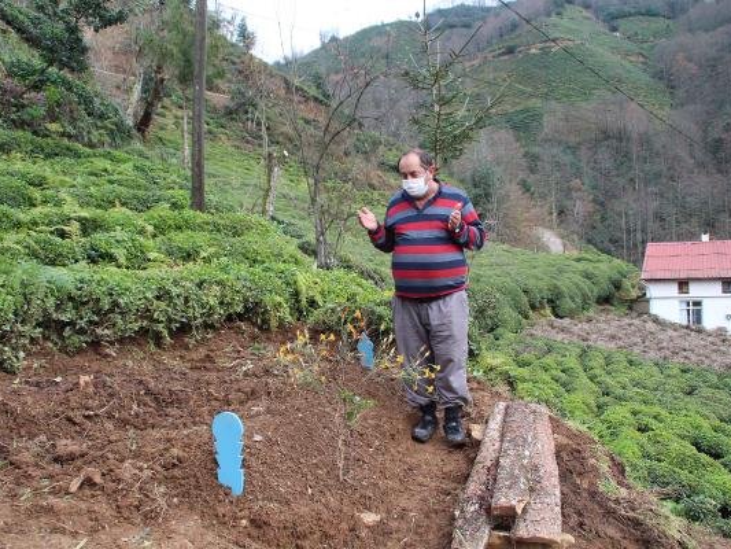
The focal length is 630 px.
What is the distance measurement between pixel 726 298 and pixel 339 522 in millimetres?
31996

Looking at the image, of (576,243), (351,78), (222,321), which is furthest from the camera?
(576,243)

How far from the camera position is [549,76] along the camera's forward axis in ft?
256

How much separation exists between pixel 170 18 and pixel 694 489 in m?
19.8

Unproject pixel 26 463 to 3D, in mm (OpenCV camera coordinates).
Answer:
(-1451, 808, 2714)

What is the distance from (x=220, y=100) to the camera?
36.1 meters

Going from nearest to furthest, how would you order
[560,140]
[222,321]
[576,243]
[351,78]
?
1. [222,321]
2. [351,78]
3. [576,243]
4. [560,140]

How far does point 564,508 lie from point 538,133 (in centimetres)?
6989

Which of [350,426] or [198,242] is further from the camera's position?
[198,242]

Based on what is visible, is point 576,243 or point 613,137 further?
point 613,137

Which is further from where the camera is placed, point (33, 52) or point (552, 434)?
point (33, 52)

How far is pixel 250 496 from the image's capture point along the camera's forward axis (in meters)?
2.68

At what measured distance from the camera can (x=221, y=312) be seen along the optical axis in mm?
5323

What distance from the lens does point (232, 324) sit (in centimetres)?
548

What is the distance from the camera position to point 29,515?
233 cm

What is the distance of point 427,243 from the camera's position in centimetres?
365

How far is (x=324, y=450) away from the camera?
319 cm

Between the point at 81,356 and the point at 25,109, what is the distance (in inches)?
470

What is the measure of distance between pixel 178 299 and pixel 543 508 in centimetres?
335

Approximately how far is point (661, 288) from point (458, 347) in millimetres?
30230

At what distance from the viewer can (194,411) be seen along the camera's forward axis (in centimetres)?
353

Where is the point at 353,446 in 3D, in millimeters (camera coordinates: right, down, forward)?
(-66, 924, 3358)

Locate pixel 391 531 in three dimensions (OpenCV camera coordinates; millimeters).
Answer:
(115, 1134, 2754)
